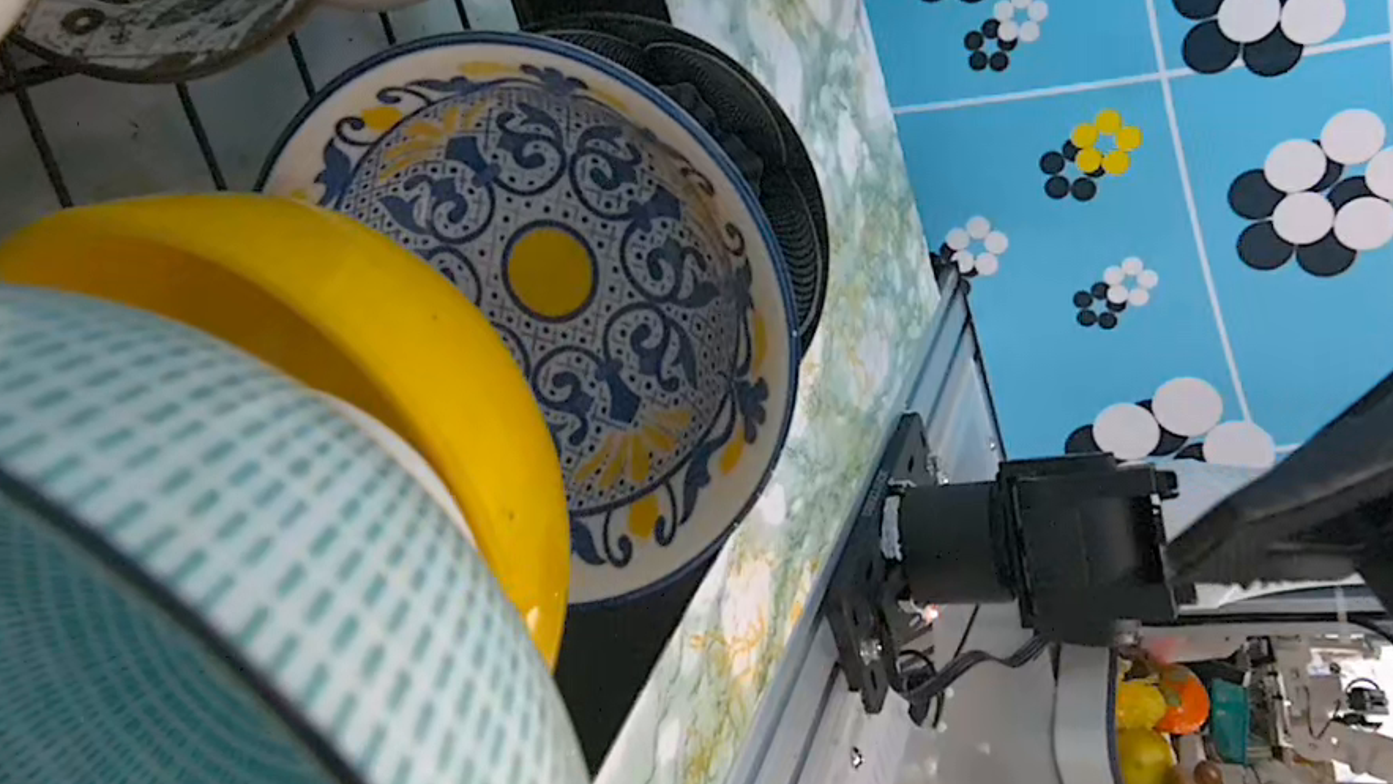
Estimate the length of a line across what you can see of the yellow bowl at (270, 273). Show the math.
True size ≈ 8.1 cm
Edges: (107, 204), (568, 516)
Size in the image = √((568 − 107)² + (516 − 204)²) = 557 px
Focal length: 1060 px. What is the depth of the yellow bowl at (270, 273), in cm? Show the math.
Distance from the camera = focal length × true size / size in the image = 1060 × 8.1 / 557 = 15.4 cm
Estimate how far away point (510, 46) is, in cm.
20.6
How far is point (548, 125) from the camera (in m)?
0.250
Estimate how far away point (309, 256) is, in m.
0.151
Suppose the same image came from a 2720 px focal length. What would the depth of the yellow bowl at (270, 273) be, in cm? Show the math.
Distance from the camera = focal length × true size / size in the image = 2720 × 8.1 / 557 = 39.6 cm
